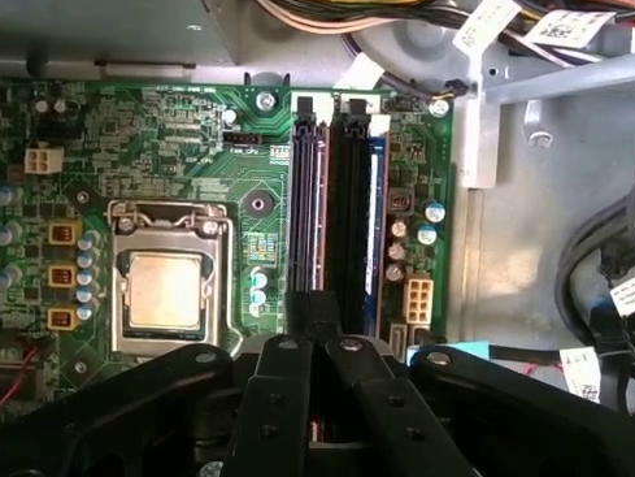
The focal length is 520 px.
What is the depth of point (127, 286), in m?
0.216
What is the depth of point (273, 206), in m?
0.217
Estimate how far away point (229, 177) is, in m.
0.217
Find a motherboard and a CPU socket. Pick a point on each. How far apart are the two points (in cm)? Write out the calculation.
Motherboard: pixel (108, 224), depth ≈ 21.5 cm
CPU socket: pixel (172, 246), depth ≈ 21.5 cm
Offset in the image plane ≈ 2.8 cm
Depth offset = 21.5 - 21.5 = 0.0 cm
Straight-line distance = sqrt(offset in the image plane^2 + depth offset^2) = sqrt(2.8^2 + 0.0^2) = 2.8 cm
